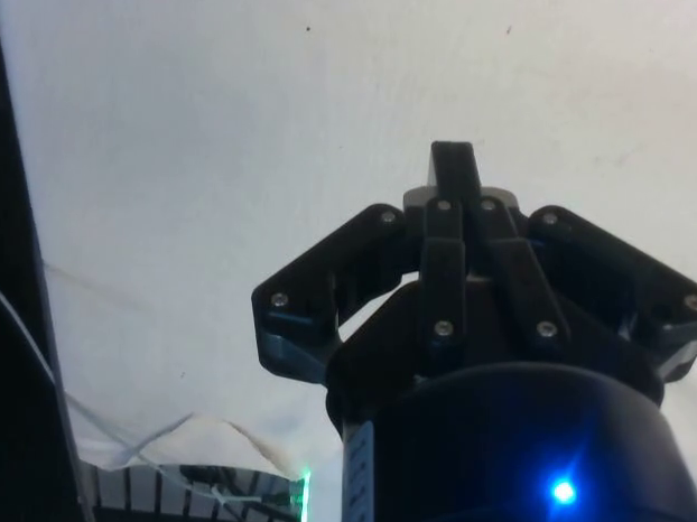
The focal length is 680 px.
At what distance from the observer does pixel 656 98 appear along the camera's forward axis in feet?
1.400

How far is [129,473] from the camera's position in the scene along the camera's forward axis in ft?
2.851

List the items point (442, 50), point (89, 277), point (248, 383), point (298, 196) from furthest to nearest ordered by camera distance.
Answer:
1. point (248, 383)
2. point (89, 277)
3. point (298, 196)
4. point (442, 50)

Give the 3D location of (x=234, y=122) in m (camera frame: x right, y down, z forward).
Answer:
(-0.075, -0.091, 0.452)

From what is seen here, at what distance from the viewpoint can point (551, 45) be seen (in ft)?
1.319

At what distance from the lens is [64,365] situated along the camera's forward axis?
0.680 m

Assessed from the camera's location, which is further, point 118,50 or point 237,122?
point 237,122

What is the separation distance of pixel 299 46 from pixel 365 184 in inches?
4.50

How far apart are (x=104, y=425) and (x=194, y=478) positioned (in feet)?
0.489

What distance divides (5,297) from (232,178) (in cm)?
26.0

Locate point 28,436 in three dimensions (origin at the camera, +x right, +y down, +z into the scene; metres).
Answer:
(-0.368, 0.202, 0.789)

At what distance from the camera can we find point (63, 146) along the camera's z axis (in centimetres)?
47.2

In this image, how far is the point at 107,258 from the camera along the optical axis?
557 mm

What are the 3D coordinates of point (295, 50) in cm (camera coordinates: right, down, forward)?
(-3.2, -12.5, 41.1)

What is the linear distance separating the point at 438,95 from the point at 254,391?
0.395 m

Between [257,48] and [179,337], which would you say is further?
[179,337]

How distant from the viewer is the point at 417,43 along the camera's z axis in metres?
0.404

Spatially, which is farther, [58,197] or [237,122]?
[58,197]

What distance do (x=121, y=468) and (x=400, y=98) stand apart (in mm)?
607

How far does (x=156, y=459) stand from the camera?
812 millimetres

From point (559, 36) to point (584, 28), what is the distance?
1.4 cm

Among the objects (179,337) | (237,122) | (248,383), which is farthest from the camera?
(248,383)

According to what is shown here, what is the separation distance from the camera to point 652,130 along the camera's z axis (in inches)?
17.51
